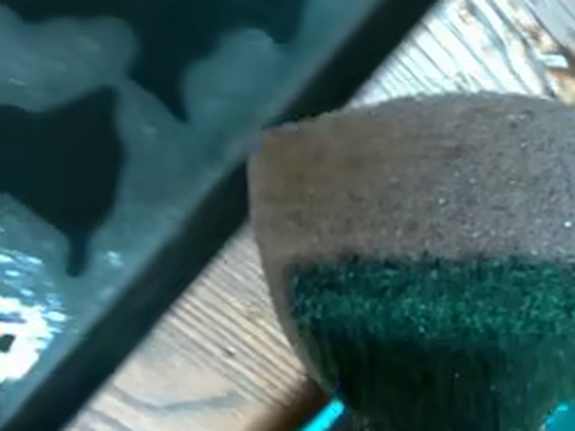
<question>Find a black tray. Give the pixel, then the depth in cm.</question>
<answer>(56, 95), 22.7cm</answer>
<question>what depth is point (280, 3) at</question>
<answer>22.1cm</answer>
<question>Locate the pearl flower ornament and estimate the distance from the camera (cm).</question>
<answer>I can't see the pearl flower ornament here.</answer>
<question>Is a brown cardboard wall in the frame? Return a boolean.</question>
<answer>False</answer>
